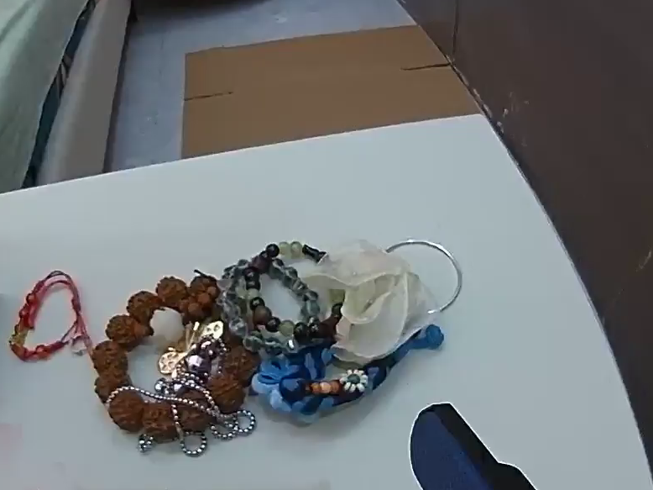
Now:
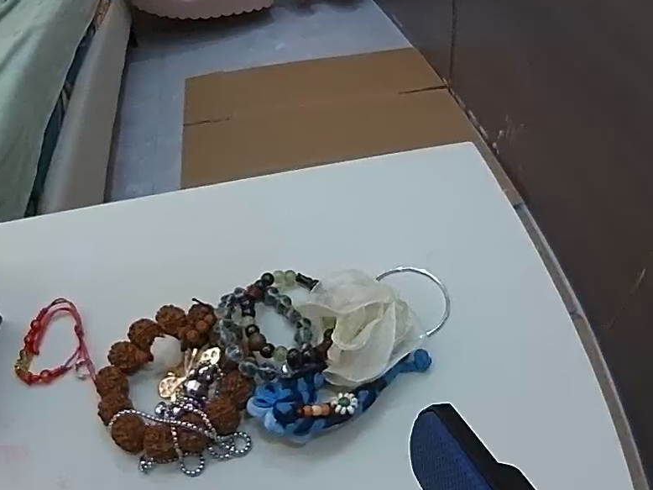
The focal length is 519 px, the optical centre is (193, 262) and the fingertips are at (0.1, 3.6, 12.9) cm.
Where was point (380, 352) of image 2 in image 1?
[391, 327]
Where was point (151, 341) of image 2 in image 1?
[151, 314]
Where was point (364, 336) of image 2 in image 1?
[375, 310]
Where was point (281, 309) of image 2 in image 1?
[287, 282]
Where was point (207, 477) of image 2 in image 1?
[209, 457]
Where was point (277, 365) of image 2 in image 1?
[283, 339]
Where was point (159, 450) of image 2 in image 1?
[159, 429]
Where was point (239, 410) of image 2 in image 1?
[243, 387]
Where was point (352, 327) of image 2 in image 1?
[361, 300]
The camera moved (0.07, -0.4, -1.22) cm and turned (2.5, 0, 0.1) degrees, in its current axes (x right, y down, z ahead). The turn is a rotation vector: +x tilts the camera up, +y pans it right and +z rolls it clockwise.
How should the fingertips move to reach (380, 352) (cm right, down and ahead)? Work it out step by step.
Match in image 1: (391, 327)
Lens distortion: small
With the camera's turn undone = (391, 327) rotated by (-2.5, 0, -0.1) degrees = (392, 350)
Parallax in x = 392 - 380 = 12 px
Pixels from centre = 392 - 193 = 199 px
Depth = (focal length * move right - pixels from centre * move ahead) / parallax = (519 * 0.07 - 199 * (-1.22)) / 12 = (36.33 - (-242.78)) / 12 = 279.11 / 12 = 23.3 cm
Right of the camera ~ 8.9 cm
Down from the camera ~ 4.3 cm
From the fingertips = (right, down, depth) - fingertips = (8.9, 4.3, 23.3) - (0.1, 3.6, 12.9) = (8.8, 0.7, 10.4) cm
Between the fingers? no
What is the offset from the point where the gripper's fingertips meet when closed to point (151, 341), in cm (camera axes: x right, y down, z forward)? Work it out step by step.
Match in image 1: (151, 314)
Lens distortion: small
With the camera's turn undone = (151, 314) rotated by (-2.5, 0, -0.1) degrees = (151, 337)
Parallax in y = 337 - 341 = -4 px, too small to triangulate
Depth ~ 29.2 cm
Right of the camera = (x - centre x) * depth / focal length = (151 - 193) * 29.2 / 519 = -2.4 cm
Down from the camera = (y - centre y) * depth / focal length = (341 - 262) * 29.2 / 519 = 4.4 cm
From the fingertips = (right, down, depth) - fingertips = (-2.4, 4.4, 29.2) - (0.1, 3.6, 12.9) = (-2.5, 0.8, 16.3) cm
Between the fingers? no
